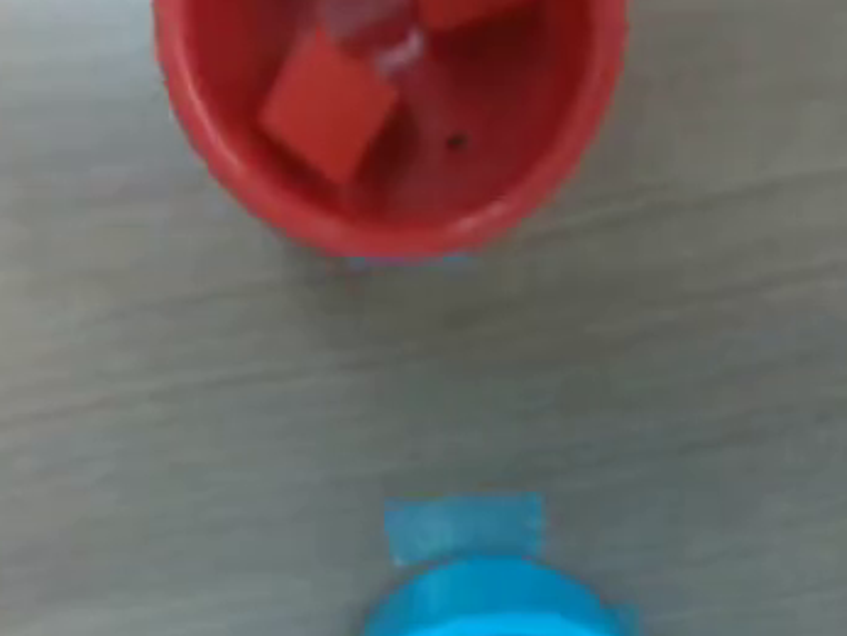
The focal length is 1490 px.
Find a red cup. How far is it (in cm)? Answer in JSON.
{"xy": [498, 67], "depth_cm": 37.2}
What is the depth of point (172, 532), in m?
0.418
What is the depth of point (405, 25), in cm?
37.0
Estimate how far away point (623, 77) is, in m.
0.378
